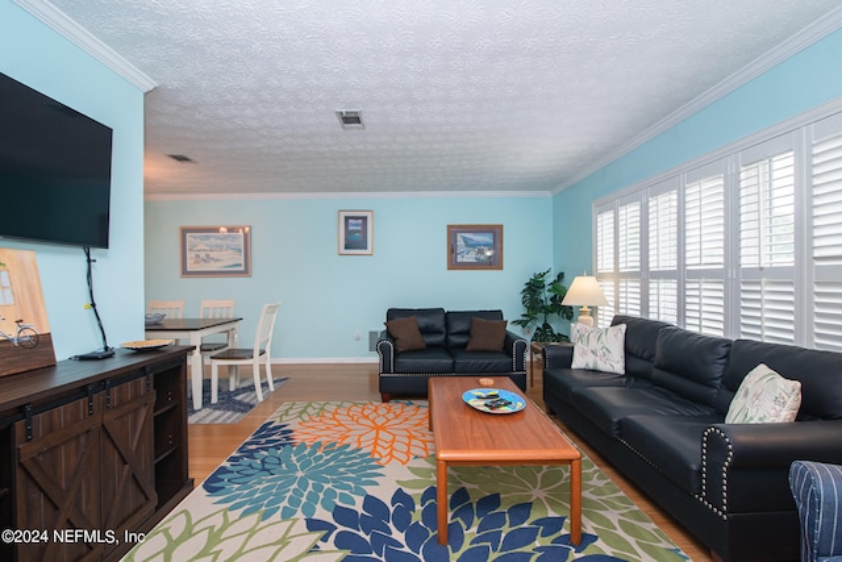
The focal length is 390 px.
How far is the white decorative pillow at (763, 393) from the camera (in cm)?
183.5
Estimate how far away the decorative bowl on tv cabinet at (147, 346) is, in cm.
219.8
